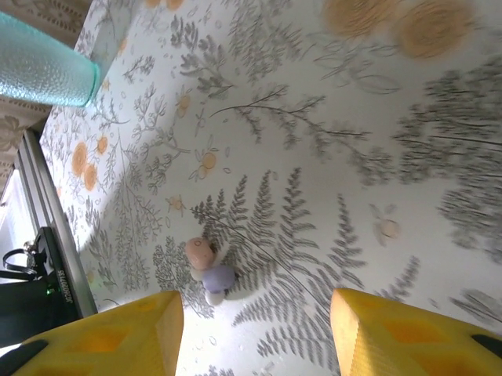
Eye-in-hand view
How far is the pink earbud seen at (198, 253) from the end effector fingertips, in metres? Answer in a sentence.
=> Distance from the claw tips to the pink earbud seen at (198, 253) is estimated at 0.105 metres.
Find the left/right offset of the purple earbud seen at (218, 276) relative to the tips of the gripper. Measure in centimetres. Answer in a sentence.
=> The left-right offset of the purple earbud seen at (218, 276) with respect to the end effector is 2.1 centimetres left.
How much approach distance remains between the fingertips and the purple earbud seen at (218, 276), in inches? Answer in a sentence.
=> In the pointing direction, the distance still to close between the jaws and the purple earbud seen at (218, 276) is 2.9 inches.
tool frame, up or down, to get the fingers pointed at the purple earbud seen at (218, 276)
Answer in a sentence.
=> In the tool frame, pointing straight at the purple earbud seen at (218, 276) requires the gripper to move down.
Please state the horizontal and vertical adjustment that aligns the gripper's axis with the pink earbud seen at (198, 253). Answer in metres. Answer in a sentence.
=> To center the pink earbud seen at (198, 253) on the tool axis, the gripper moves 0.035 metres left and 0.047 metres down.
